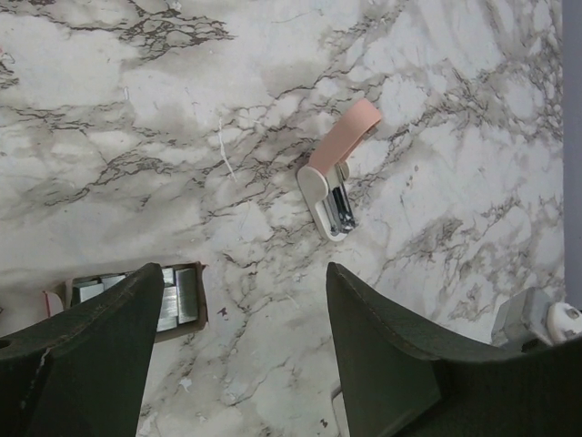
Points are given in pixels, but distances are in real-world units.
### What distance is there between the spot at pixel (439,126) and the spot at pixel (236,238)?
9.8 in

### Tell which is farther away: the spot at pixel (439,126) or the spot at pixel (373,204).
The spot at pixel (439,126)

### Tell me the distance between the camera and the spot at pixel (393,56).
13.4 in

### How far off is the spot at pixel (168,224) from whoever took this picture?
8.6 in

